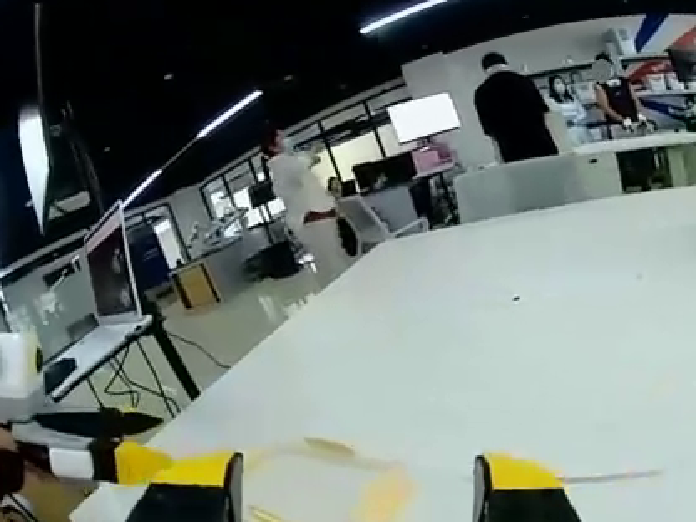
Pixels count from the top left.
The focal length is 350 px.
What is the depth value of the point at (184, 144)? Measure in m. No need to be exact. 4.4 m
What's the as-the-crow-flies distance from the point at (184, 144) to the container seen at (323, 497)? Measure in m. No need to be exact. 5.0 m
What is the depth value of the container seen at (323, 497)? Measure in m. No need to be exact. 0.3 m
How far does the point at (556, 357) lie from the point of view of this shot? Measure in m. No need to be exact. 0.3 m
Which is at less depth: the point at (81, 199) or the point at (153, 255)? the point at (81, 199)
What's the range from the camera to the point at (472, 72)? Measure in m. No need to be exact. 3.7 m
